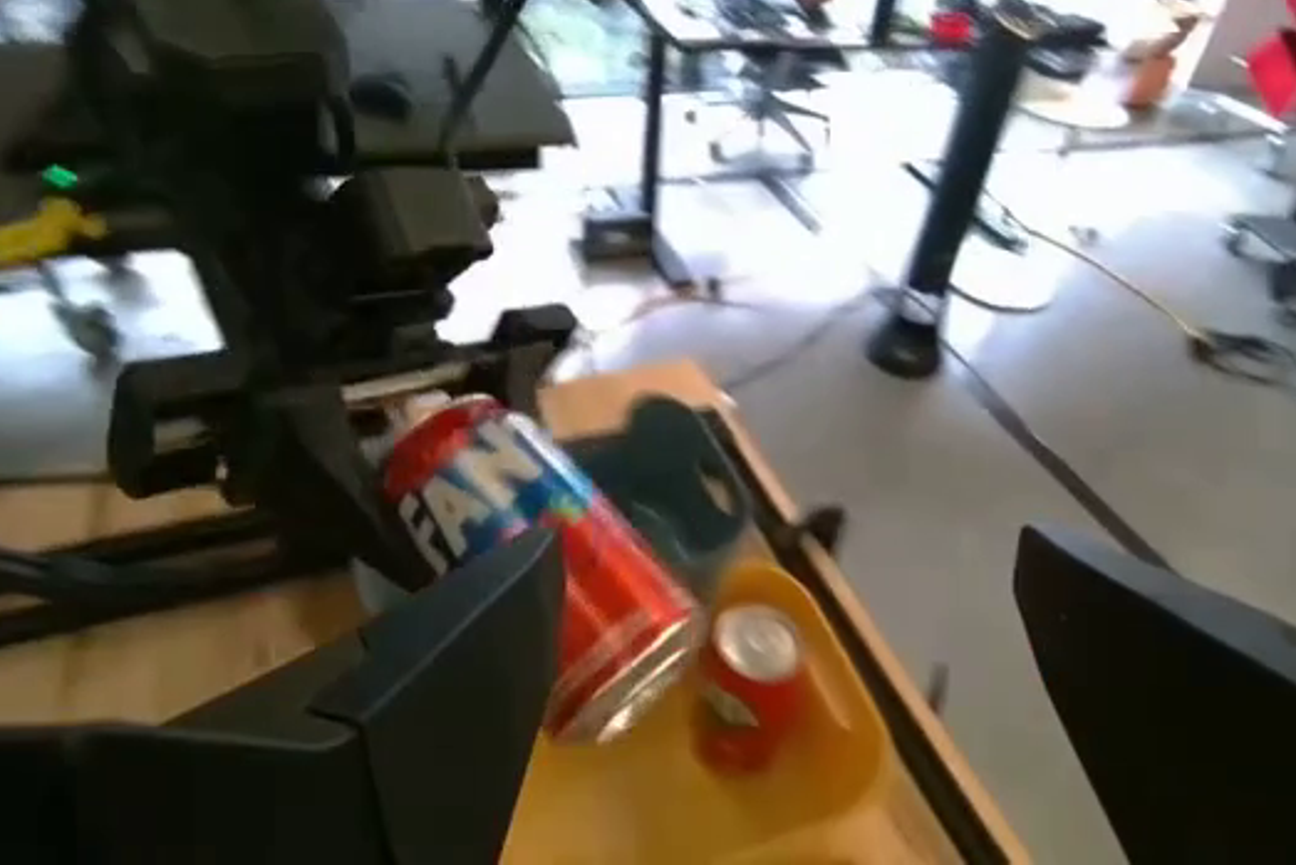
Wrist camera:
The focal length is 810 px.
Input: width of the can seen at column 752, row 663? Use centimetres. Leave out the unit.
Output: 6
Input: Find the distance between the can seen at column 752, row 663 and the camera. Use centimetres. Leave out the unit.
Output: 49
